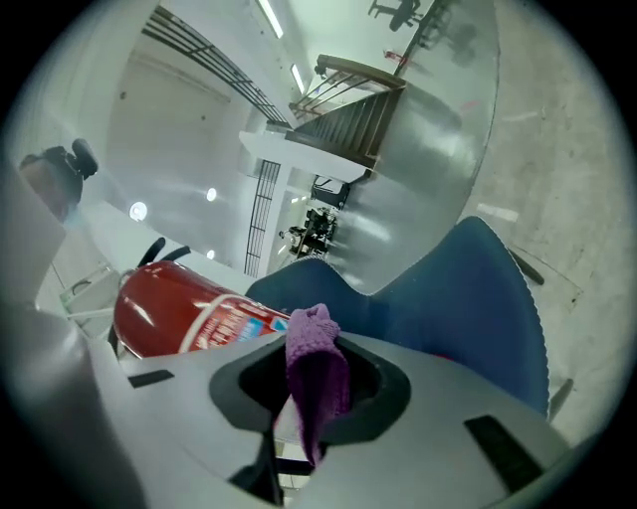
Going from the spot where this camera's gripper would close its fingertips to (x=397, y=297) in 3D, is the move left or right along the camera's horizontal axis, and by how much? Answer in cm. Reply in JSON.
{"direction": "right", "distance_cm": 20.3}

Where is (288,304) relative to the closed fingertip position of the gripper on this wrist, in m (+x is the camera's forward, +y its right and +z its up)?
(0.312, -0.075, -0.078)

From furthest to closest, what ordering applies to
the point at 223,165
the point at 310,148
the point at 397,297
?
the point at 223,165
the point at 310,148
the point at 397,297

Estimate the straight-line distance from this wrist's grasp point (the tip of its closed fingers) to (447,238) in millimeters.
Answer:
308

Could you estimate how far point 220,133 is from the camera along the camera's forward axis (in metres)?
4.19

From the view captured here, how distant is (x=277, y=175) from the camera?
553.6cm

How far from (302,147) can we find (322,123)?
2.02 meters

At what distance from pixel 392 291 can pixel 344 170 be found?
2467 mm

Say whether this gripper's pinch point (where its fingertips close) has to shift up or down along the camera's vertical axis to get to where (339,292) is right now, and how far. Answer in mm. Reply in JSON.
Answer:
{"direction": "down", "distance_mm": 47}

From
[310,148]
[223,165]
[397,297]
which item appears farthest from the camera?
[223,165]

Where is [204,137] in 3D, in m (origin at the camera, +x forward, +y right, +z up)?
(3.762, -3.995, 4.339)

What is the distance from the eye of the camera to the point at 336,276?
447 mm

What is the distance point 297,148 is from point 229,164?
5.42 m

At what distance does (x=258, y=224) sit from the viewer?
21.037 ft

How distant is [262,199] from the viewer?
5957 mm

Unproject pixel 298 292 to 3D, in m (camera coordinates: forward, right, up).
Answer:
(0.428, -0.054, -0.098)

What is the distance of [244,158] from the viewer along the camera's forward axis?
5.53 meters

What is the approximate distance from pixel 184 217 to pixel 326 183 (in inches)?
205.60

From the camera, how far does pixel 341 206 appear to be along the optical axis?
4.11m

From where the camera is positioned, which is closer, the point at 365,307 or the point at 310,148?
the point at 365,307

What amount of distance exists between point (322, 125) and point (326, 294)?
158.24 inches

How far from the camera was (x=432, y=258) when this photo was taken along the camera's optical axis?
263mm

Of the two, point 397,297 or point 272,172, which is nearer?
point 397,297

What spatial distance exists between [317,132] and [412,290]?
427.2 cm

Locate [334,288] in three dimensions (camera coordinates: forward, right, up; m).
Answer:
(0.436, 0.054, -0.088)

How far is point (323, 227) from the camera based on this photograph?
439.9cm

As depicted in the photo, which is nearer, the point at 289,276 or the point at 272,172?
the point at 289,276
